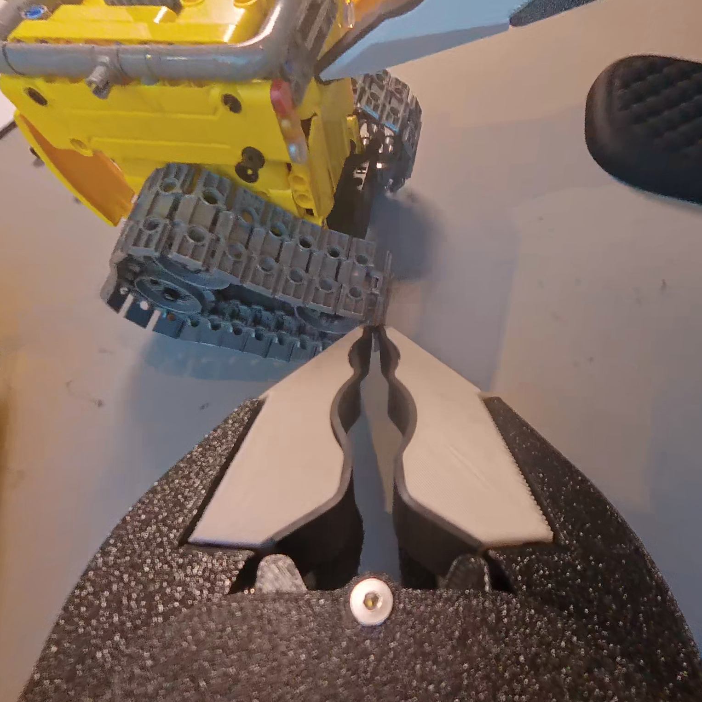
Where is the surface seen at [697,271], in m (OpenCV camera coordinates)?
(0.219, -0.050, 0.217)

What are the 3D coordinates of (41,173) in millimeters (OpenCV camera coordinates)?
(-192, -110, 258)

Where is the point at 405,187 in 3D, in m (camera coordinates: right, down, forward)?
(0.038, -0.108, 0.249)

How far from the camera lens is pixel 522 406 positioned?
0.187m

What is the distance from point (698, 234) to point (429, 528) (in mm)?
291

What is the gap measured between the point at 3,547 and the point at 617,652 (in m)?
0.226

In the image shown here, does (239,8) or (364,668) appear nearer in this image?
(364,668)

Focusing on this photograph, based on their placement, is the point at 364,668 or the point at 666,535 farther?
the point at 666,535

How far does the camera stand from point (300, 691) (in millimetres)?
43

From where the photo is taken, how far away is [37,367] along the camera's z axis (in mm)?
204

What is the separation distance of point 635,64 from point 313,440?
0.368 metres

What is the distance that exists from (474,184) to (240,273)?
0.187 metres

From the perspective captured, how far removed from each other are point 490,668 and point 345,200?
185mm

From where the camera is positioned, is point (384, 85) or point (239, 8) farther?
point (384, 85)

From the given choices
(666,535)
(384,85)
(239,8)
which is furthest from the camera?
(384,85)

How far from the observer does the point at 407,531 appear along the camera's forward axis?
73 millimetres

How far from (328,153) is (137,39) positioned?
0.068 m

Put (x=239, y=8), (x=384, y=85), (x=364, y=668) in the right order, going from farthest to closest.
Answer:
1. (x=384, y=85)
2. (x=239, y=8)
3. (x=364, y=668)

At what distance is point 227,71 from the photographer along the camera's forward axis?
4.20 inches

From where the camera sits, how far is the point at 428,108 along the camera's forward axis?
0.280 m

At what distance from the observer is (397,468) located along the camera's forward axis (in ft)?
0.253

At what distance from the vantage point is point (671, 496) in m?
0.165

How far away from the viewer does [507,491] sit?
0.069 m
